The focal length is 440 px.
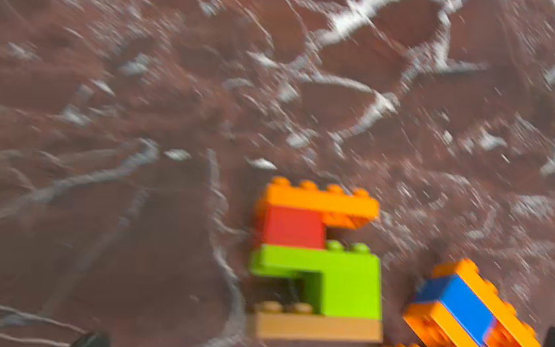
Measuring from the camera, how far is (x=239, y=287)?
10.02 inches

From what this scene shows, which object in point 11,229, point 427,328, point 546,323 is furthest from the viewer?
point 546,323

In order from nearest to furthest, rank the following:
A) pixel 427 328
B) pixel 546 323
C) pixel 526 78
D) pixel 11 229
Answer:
pixel 11 229
pixel 427 328
pixel 546 323
pixel 526 78

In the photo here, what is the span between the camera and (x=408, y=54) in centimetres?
32.9

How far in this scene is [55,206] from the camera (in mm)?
241

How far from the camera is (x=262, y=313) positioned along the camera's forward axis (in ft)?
0.734

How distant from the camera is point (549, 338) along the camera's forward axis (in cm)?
9.3

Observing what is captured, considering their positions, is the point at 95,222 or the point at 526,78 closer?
the point at 95,222

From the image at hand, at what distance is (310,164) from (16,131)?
0.528 ft

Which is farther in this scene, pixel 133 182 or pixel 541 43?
pixel 541 43

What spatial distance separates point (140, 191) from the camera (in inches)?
9.95

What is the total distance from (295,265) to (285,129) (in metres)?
0.087

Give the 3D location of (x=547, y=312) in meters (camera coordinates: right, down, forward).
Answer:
(0.185, 0.088, 0.302)

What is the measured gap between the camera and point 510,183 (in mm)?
323

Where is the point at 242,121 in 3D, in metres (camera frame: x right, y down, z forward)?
(-0.021, -0.031, 0.278)

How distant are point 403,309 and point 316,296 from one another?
68 mm

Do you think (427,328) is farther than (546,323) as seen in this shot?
No

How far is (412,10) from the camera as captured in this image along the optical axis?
0.343 meters

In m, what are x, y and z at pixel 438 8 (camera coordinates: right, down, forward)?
(0.138, -0.131, 0.352)

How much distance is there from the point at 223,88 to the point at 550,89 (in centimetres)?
28.7

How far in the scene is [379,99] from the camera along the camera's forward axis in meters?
0.311

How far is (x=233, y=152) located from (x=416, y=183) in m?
0.127

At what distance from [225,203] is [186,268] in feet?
0.124
